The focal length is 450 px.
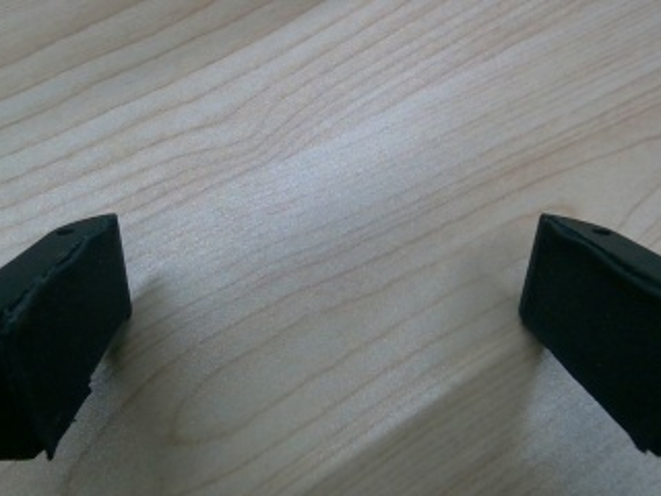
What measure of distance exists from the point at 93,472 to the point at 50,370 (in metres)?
0.034

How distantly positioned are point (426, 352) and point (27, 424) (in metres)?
0.075

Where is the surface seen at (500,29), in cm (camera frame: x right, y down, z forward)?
(5.2, -6.7, 14.2)

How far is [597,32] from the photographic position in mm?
145

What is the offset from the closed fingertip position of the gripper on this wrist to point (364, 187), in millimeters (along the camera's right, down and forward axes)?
(7, -18, 4)

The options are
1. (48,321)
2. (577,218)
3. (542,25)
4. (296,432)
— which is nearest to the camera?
(48,321)

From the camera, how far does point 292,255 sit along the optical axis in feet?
0.350

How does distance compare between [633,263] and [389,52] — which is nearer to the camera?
[633,263]

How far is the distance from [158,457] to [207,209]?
56 mm

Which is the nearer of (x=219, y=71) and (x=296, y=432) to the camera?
(x=296, y=432)

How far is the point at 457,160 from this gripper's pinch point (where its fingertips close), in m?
0.042

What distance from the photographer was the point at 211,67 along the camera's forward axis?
0.127 metres

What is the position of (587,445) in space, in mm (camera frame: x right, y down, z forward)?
(52, 40, 95)

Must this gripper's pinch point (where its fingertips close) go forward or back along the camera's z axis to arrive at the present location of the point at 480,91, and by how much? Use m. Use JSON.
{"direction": "forward", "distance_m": 0.019}

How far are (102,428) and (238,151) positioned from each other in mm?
72

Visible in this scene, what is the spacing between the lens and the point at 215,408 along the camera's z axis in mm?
92

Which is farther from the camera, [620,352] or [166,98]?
[166,98]

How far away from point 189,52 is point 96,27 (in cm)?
3.1

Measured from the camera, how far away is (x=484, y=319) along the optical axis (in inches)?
4.09

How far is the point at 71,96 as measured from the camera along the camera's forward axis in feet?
0.394

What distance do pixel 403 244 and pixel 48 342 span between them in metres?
0.077

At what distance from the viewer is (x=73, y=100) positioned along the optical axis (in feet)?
0.392

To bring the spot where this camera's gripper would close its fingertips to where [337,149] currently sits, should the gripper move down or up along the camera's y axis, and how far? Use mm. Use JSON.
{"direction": "up", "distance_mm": 28}

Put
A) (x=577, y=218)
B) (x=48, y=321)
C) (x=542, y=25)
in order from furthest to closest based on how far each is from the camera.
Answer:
(x=542, y=25)
(x=577, y=218)
(x=48, y=321)

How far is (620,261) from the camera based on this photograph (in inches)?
2.89

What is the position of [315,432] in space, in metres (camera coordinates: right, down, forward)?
(-0.003, 0.038, 0.091)

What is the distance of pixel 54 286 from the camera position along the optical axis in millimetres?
64
